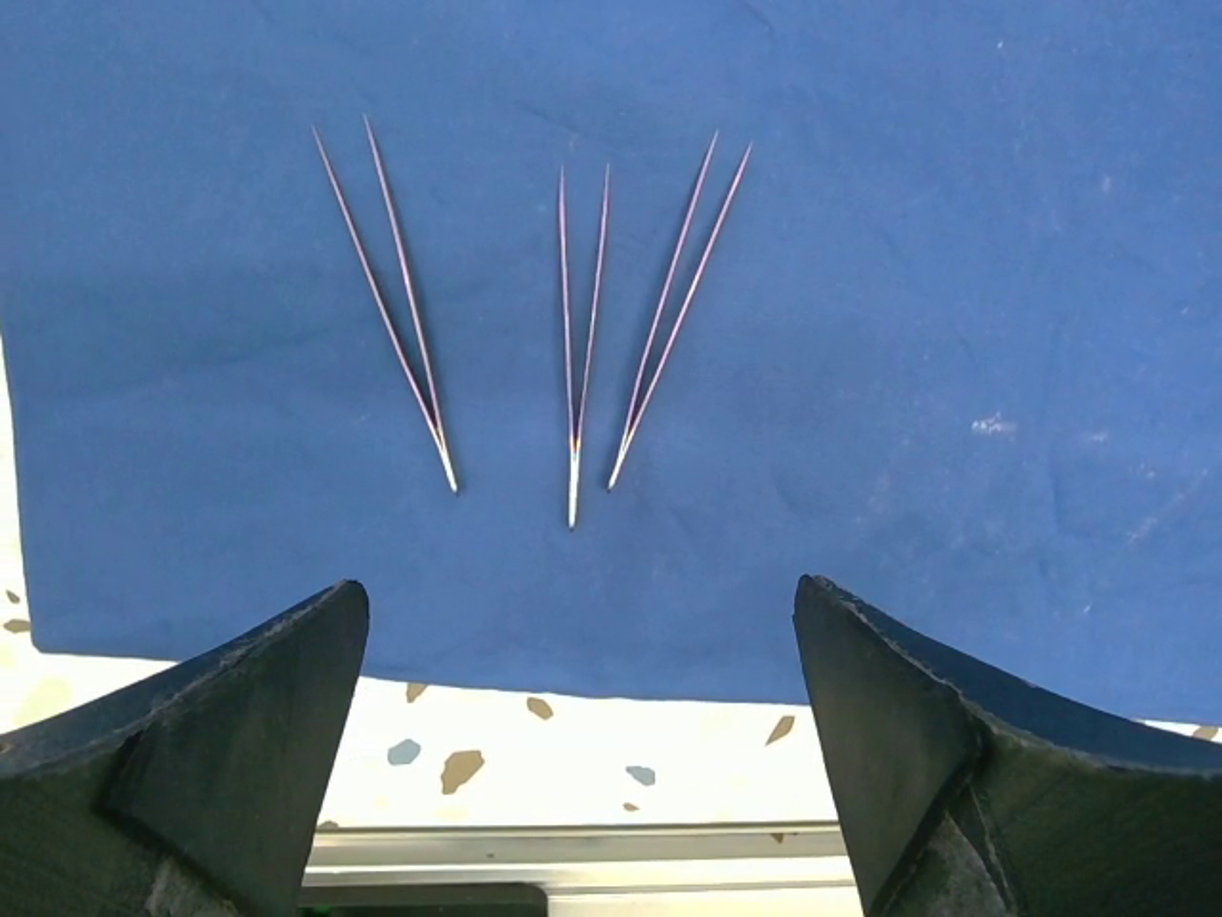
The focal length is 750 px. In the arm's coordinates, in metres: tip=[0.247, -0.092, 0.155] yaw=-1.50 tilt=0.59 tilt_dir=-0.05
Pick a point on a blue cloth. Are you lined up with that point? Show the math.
Blue cloth: at (940, 392)
Where the gripper would land: (567, 437)
Gap right in the image ~ 0.144 m
Gap up in the image ~ 0.017 m
Image right, in the arm's axes = (cos(yaw), sin(yaw)) = (cos(-1.50), sin(-1.50)) = (0.071, -0.997)
Image up, in the arm's axes = (-sin(yaw), cos(yaw)) = (0.997, 0.071)
Move = gap right * image right + gap up * image up = 0.144 * (0.071, -0.997) + 0.017 * (0.997, 0.071) = (0.027, -0.142) m
Goal = tip + move = (0.247, -0.092) + (0.027, -0.142) = (0.274, -0.234) m
Length of the move = sqrt(0.027**2 + (-0.142)**2) = 0.145 m
Lined up (within 0.02 m)? 0.145 >= 0.02, so no
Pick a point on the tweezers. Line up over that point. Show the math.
Tweezers: at (430, 409)
Where the gripper would land: (567, 437)
Gap right in the image ~ -0.050 m
Gap up in the image ~ 0.011 m
Image right, in the arm's axes = (cos(yaw), sin(yaw)) = (cos(-1.50), sin(-1.50)) = (0.071, -0.997)
Image up, in the arm's axes = (-sin(yaw), cos(yaw)) = (0.997, 0.071)
Move = gap right * image right + gap up * image up = -0.050 * (0.071, -0.997) + 0.011 * (0.997, 0.071) = (0.007, 0.051) m
Goal = tip + move = (0.247, -0.092) + (0.007, 0.051) = (0.254, -0.041) m
Length of the move = sqrt(0.007**2 + 0.051**2) = 0.051 m
Lined up already (within 0.02 m)? 0.051 >= 0.02, so no
